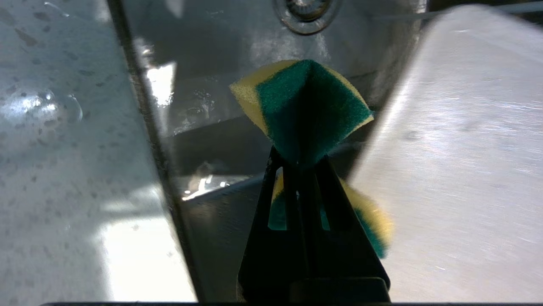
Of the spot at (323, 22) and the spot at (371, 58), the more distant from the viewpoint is the spot at (371, 58).
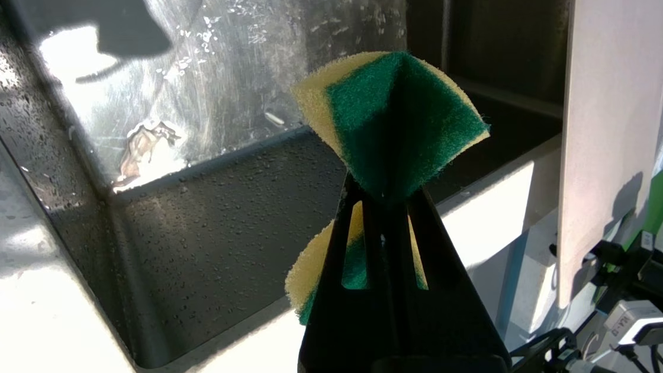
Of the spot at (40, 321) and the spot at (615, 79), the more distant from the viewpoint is the spot at (615, 79).
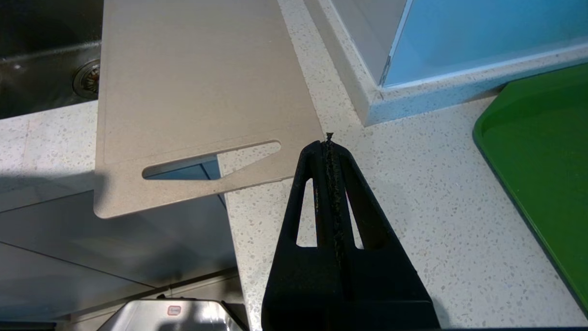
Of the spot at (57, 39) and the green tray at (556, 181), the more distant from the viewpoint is the spot at (57, 39).
